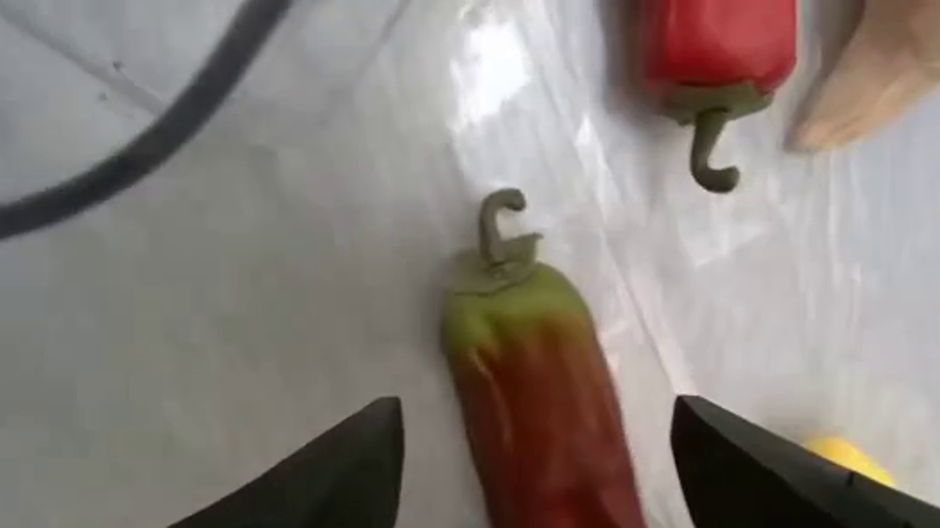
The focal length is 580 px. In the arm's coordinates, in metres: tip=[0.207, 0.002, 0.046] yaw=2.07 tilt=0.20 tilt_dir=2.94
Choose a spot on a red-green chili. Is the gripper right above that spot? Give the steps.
Red-green chili: pixel (546, 448)
Spot straight below the gripper: (506, 372)
Offset right in the image ≈ 0.010 m
Offset up in the image ≈ -0.019 m
Image right, in the arm's axes = (cos(yaw), sin(yaw)) = (cos(2.07), sin(2.07)) = (-0.479, 0.878)
Image up, in the arm's axes = (-sin(yaw), cos(yaw)) = (-0.878, -0.479)
Move = offset right × image right + offset up × image up = 0.010 × (-0.479, 0.878) + (-0.019) × (-0.878, -0.479) = (0.012, 0.018) m
Target = tip + move = (0.207, 0.002) + (0.012, 0.018) = (0.219, 0.020) m
Length of the move = √(0.012² + 0.018²) = 0.022 m
Lined up (within 0.02 m)? 0.022 ≥ 0.02, so no
